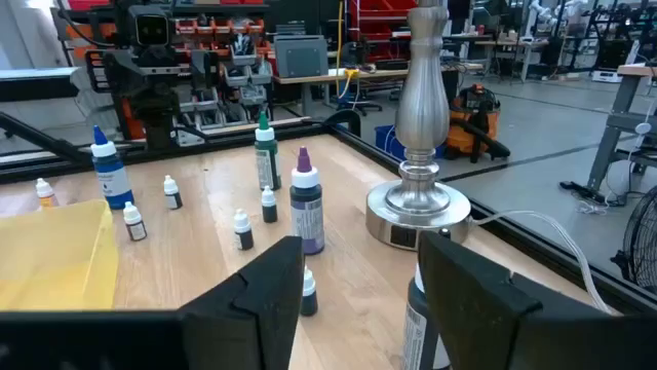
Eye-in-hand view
Query: Report the distance the purple-tipped bottle @ (x=306, y=188) lies ahead of the fingertips along the gripper's heading. Tell me briefly.
Result: Approx. 221 millimeters.
Query: L/R offset to the small bottle @ (x=136, y=226) from the tips? Answer in a sentence.
Result: It's 249 millimeters to the left.
Query: does the tool need to go right to center on the purple-tipped bottle @ (x=306, y=188)
(yes/no)
Result: No
Query: how far do I still have to push forward to be even with the pale whitish cap @ (x=242, y=225)
Answer in a sentence.
Result: The pale whitish cap @ (x=242, y=225) is 236 millimeters ahead.
Query: would 200 millimeters of forward travel leave the gripper short of the small bottle @ (x=136, y=226)
(yes/no)
Result: Yes
Query: Left of the end effector or right of it, where's the pale whitish cap @ (x=242, y=225)? Answer in a sentence.
Result: The answer is left.
